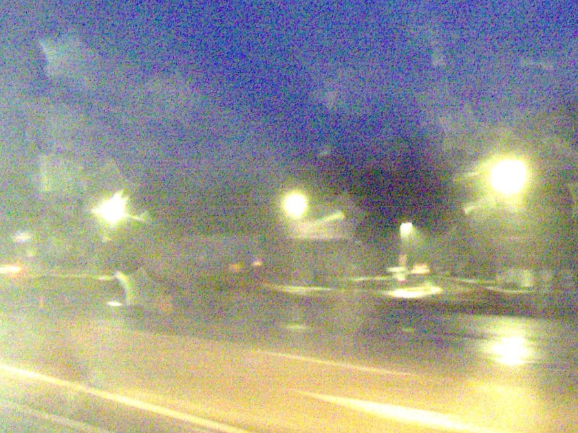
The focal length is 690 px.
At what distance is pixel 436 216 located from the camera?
59326 mm

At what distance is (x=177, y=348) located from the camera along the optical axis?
1113 centimetres

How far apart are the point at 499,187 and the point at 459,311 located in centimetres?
4650

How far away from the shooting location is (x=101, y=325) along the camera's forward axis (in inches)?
621

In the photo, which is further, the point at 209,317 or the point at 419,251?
the point at 419,251

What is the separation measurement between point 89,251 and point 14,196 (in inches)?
242

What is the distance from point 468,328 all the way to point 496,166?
163 ft

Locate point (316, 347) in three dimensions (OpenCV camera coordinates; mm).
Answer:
(451, 1957, 10548)

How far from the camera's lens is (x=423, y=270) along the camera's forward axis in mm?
47868

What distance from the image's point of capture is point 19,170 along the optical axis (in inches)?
1952

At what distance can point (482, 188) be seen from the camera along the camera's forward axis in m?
59.0

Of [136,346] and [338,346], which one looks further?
[136,346]

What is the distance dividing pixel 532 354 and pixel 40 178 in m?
46.3

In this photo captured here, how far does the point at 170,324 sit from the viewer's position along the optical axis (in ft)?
50.4

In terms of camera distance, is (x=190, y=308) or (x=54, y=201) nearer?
(x=190, y=308)

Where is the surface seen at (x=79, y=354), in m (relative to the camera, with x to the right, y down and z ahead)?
(-3.19, 2.08, 11.11)

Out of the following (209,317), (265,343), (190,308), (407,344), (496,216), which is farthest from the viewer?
(496,216)

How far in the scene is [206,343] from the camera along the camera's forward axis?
11554 mm

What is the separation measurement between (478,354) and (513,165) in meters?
53.1

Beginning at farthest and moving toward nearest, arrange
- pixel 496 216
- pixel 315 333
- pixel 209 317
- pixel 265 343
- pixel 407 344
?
pixel 496 216 → pixel 209 317 → pixel 315 333 → pixel 265 343 → pixel 407 344

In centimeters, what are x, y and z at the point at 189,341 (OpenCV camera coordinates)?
(-170, 212, 1227)

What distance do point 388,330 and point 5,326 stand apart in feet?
29.7

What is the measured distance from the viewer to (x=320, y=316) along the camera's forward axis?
15929mm
